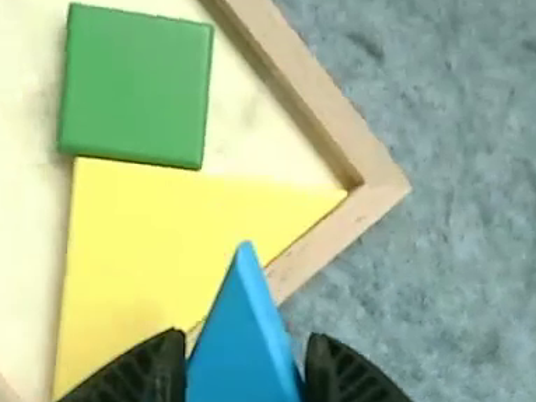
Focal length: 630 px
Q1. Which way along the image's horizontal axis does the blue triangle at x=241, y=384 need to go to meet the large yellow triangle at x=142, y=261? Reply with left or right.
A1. left

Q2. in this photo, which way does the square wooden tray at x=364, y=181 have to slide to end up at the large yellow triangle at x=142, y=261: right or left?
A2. left

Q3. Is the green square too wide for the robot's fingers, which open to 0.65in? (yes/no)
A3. Yes.

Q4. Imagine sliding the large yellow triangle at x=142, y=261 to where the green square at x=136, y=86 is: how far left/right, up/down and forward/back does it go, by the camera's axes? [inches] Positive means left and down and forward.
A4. (0.0, -1.7, 0.0)

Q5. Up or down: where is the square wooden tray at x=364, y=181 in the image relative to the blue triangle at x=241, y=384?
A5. up

